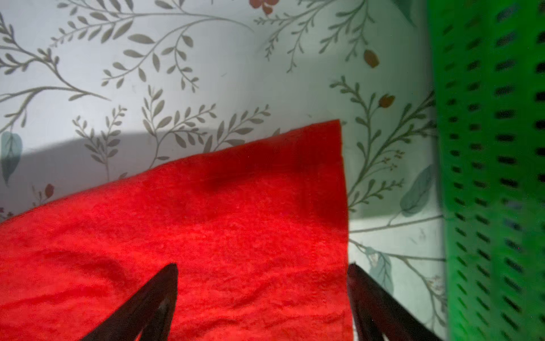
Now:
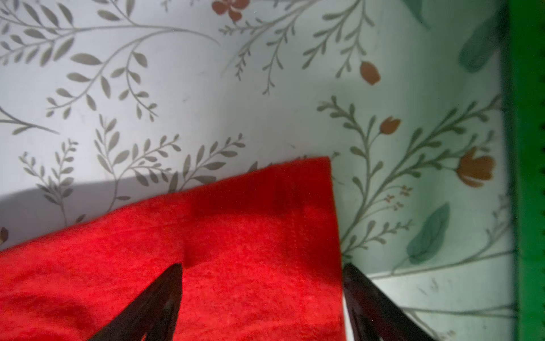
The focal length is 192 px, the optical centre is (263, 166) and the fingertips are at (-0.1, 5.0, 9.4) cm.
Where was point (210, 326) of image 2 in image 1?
[233, 274]
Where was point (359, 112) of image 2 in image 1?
[362, 90]
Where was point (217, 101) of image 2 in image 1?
[249, 77]
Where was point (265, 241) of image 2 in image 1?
[285, 195]
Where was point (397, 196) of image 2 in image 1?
[392, 159]
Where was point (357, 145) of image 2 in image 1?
[361, 115]
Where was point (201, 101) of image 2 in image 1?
[236, 76]
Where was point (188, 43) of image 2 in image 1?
[228, 30]
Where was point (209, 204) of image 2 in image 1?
[238, 163]
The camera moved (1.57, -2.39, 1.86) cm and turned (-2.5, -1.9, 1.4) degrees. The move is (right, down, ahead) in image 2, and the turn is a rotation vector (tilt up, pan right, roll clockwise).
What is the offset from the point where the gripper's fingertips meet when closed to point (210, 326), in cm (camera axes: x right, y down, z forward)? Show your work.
In image 1: (233, 274)
Lens distortion: small
Corrected for the turn = (233, 274) rotated by (2.5, 1.9, -1.4) degrees = (243, 263)
Shift in y = 263 − 326 = -63 px
Pixels from centre = 263 − 166 = 97 px
Depth = (focal length × move down − pixels from centre × move ahead) ÷ shift = (192 × (-2.39) − 97 × 1.86) ÷ (-63) = (-458.88 − 180.42) ÷ (-63) = -639.3 ÷ (-63) = 10.1 cm
Right of the camera ≈ -2.8 cm
Down from the camera ≈ 7.9 cm
Offset = (right, down, depth) − fingertips = (-2.8, 7.9, 10.1) − (-0.1, 5.0, 9.4) = (-2.7, 2.9, 0.7) cm
Between the fingers? no
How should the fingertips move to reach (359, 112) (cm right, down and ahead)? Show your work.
In image 1: (362, 90)
Lens distortion: small
Corrected for the turn = (362, 90) rotated by (2.5, 1.9, -1.4) degrees = (370, 76)
Shift in y = 76 − 112 = -36 px
Pixels from centre = 76 − 166 = -90 px
Depth = (focal length × move down − pixels from centre × move ahead) ÷ shift = (192 × (-2.39) − (-90) × 1.86) ÷ (-36) = (-458.88 − (-167.4)) ÷ (-36) = -291.48 ÷ (-36) = 8.1 cm
Right of the camera ≈ 4.1 cm
Down from the camera ≈ -2.1 cm
Offset = (right, down, depth) − fingertips = (4.1, -2.1, 8.1) − (-0.1, 5.0, 9.4) = (4.2, -7.1, -1.3) cm
Between the fingers? no
